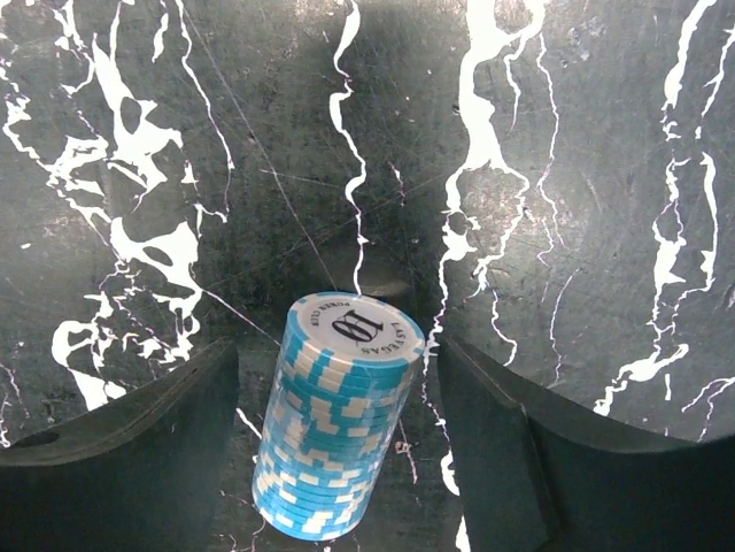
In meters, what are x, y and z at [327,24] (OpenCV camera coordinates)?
(-0.011, -0.065, 0.129)

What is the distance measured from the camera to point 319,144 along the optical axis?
0.466 feet

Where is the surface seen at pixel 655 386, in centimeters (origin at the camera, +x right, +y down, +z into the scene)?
(10.0, 3.9, 17.7)

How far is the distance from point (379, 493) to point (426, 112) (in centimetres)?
14.6

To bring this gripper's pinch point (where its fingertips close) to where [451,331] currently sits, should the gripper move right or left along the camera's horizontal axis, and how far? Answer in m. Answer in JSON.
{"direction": "right", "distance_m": 0.037}

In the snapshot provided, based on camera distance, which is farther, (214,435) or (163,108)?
(163,108)

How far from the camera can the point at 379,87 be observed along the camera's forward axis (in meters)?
0.136

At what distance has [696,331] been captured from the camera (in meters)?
0.168

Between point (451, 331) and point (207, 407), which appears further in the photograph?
point (451, 331)

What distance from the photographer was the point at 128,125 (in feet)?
0.457

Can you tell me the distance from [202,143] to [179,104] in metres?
0.012

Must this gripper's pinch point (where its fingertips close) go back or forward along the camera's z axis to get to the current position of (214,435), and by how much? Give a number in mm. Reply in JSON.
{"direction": "back", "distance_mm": 33}

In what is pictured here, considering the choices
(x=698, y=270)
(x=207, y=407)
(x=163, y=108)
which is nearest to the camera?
(x=207, y=407)

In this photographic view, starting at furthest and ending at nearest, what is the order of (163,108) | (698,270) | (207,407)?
(698,270)
(163,108)
(207,407)

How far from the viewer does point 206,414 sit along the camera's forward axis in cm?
10.8

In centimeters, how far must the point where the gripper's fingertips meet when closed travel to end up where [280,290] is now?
2.8

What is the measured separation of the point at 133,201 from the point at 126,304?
1.43 inches

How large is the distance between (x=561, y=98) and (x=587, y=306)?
66 millimetres

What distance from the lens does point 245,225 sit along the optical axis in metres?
0.152

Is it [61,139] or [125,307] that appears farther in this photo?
[125,307]

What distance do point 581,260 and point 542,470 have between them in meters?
0.101

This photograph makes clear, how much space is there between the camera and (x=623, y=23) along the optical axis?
5.13 inches

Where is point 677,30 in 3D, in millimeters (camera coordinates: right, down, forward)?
(79, -63, 131)

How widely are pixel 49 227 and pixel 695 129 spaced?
7.58 inches

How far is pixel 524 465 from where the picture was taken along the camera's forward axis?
0.078 metres

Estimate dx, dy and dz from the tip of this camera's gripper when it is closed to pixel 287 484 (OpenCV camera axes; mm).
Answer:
(-14, 39, -9)

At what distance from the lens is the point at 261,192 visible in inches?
5.81
